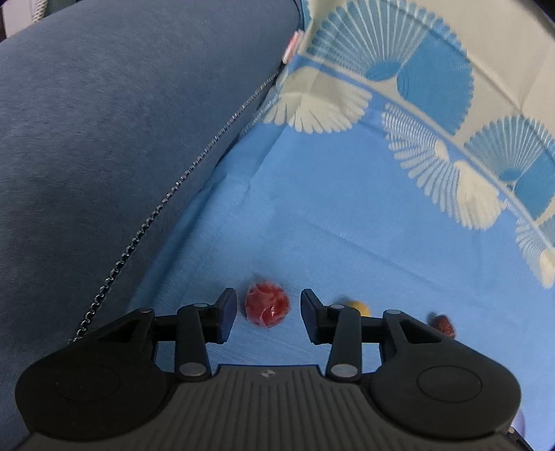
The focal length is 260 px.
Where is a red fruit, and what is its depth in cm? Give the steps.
Location: (267, 309)
Opposite edges: (246, 296), (287, 314)
Size in pixels = √((287 - 246)² + (314 - 296)²) = 45 px
Actual size ≈ 3.2 cm
Depth = focal length · actual size / size in pixels = 260 · 3.2 / 45 = 18.5 cm
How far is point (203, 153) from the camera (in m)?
0.21
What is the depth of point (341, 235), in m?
0.24
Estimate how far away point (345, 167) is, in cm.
28.9
